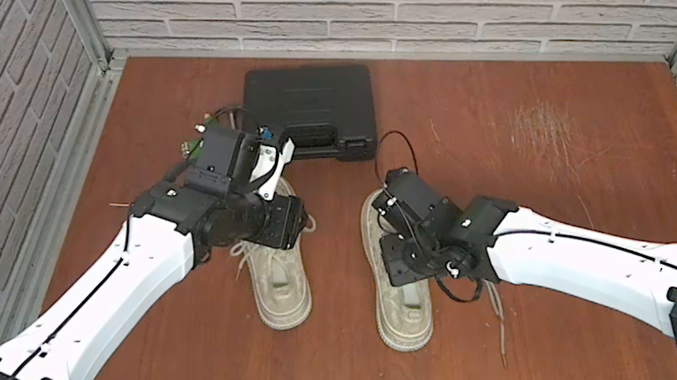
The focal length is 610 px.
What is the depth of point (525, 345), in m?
0.87
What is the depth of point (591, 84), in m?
1.20
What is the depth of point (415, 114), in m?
1.15
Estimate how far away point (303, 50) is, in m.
1.26
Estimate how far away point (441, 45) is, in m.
1.26
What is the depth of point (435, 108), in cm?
115.7
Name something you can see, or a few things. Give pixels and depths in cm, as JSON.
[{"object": "black plastic tool case", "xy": [320, 107], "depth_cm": 110.1}]
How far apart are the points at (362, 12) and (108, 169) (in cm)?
55.2
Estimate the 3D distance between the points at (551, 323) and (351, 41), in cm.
65.7
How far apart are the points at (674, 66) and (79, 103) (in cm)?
121.2
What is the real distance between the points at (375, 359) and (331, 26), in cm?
64.3
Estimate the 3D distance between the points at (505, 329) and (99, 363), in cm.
58.7
